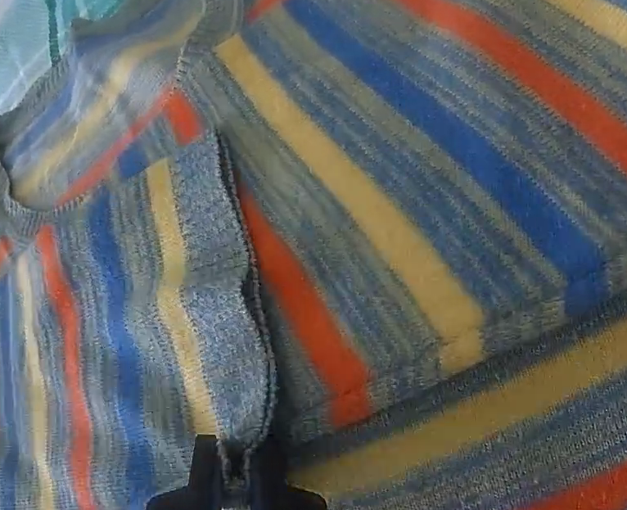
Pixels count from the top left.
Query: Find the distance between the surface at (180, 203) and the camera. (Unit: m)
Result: Depth: 0.146 metres.
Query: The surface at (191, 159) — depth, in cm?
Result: About 14.7 centimetres from the camera.
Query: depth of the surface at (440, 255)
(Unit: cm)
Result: Its depth is about 11.0 centimetres.
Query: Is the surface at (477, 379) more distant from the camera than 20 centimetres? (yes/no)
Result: No
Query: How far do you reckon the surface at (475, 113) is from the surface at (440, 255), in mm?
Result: Around 36 millimetres, point to point.
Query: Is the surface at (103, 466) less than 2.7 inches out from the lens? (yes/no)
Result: No
